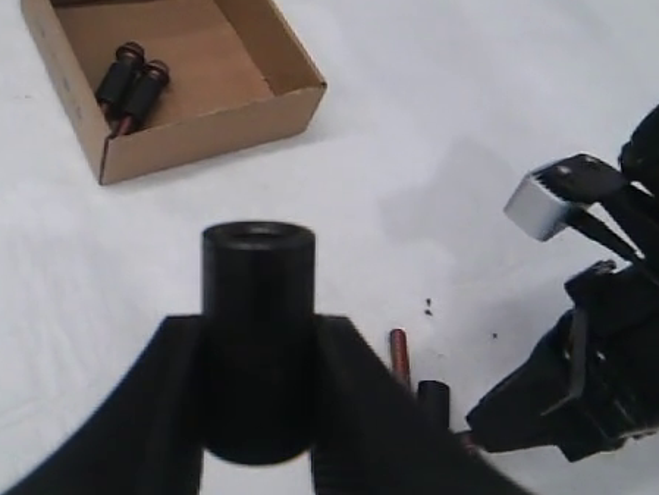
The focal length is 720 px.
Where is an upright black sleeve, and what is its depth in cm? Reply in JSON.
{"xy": [259, 328], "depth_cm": 10.7}
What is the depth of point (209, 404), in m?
0.11
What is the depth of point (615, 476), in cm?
40.6
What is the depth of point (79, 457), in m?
0.08
